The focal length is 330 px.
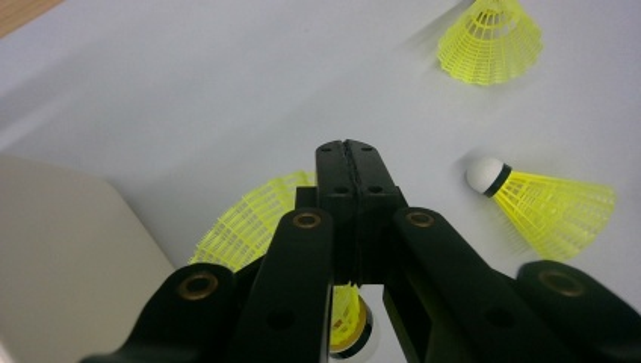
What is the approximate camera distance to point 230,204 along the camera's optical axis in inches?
9.39

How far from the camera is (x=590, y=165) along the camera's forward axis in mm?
260

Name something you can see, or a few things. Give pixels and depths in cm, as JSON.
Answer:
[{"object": "white bin", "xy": [59, 248], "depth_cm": 13.0}]

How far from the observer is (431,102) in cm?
25.6

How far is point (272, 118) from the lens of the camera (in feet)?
0.807

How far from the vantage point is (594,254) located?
254 millimetres

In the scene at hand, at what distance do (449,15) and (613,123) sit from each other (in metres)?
0.159

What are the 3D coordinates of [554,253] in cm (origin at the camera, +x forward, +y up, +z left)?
(21.1, -4.6, -15.1)

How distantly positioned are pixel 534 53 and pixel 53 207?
0.290 meters

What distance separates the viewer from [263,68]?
0.816 ft

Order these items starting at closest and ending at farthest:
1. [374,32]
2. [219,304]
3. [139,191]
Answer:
[219,304] → [139,191] → [374,32]

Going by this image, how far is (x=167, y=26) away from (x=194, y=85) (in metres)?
0.051

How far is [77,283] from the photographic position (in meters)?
0.125

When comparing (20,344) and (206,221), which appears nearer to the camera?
(20,344)

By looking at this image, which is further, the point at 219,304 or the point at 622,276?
the point at 622,276

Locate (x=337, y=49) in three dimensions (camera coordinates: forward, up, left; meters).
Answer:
(0.254, 0.103, -0.013)

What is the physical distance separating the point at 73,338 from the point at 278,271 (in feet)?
0.301

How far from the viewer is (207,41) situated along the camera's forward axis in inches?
9.75
